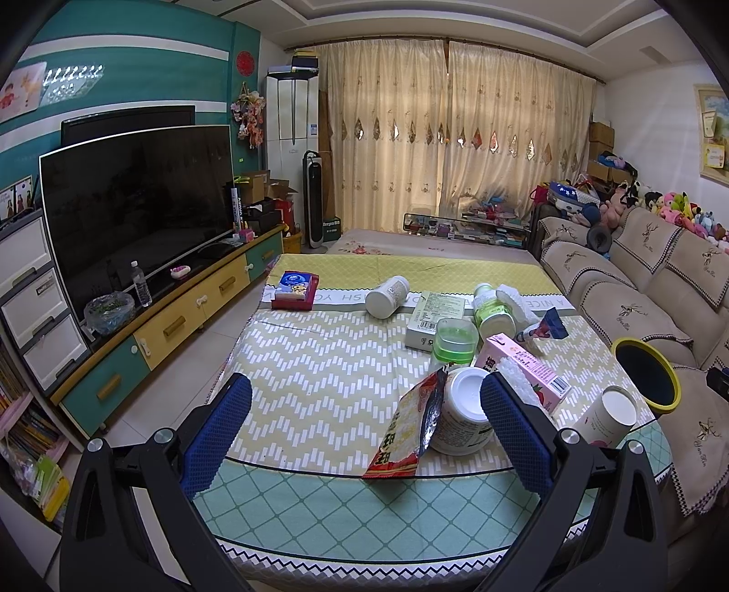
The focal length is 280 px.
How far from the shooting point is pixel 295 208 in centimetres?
254.0

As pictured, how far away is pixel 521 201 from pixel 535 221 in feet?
1.332

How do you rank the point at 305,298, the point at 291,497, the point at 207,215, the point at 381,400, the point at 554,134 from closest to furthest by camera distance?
1. the point at 291,497
2. the point at 381,400
3. the point at 305,298
4. the point at 207,215
5. the point at 554,134

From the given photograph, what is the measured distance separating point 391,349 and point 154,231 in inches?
64.75

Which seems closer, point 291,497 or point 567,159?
point 291,497

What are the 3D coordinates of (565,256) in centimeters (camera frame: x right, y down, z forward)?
(145.4, -31.8, 159.6)

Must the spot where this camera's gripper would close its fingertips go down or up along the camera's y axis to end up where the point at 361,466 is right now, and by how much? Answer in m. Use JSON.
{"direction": "down", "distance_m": 0.121}

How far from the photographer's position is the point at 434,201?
2.879m

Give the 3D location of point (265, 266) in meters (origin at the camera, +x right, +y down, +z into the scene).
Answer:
(-0.757, -0.270, 2.095)

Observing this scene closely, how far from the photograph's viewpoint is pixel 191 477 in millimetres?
55

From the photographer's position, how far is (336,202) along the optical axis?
2.998 meters

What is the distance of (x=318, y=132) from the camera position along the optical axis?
2.373 m

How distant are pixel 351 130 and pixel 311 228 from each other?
118.7cm

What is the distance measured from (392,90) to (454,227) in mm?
1609

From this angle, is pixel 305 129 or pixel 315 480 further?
pixel 305 129

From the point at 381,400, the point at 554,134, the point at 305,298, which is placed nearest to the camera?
the point at 381,400

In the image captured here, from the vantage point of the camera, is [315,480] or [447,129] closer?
[315,480]

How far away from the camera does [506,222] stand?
244.9 cm

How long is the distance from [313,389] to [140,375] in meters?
1.260

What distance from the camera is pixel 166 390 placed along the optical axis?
3.677 feet

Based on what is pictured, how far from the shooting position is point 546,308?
471 mm

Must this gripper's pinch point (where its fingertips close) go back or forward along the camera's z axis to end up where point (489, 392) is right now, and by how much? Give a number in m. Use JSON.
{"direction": "back", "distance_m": 0.032}

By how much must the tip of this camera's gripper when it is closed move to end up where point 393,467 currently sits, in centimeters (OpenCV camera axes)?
(2.7, 10.4, 7.2)

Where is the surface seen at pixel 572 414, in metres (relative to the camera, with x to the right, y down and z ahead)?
(0.265, 0.144, 0.256)

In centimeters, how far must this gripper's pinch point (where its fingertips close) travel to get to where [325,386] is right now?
20.5

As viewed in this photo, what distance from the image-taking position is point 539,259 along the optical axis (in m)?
2.089

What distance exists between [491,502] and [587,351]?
33.2 cm
